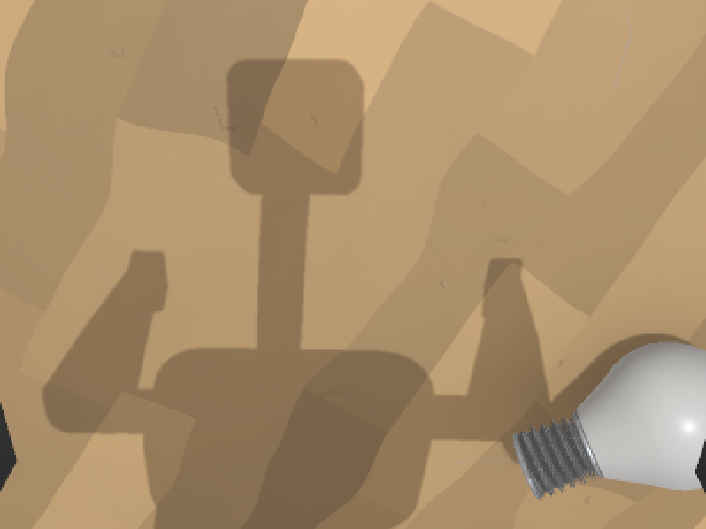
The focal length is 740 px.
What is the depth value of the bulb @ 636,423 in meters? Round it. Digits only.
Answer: 0.25
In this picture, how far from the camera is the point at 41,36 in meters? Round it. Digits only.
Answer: 0.24
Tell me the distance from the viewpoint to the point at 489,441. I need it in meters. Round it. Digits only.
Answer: 0.31
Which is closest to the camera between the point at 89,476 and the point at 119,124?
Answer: point at 119,124
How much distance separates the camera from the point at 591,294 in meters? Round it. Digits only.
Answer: 0.28
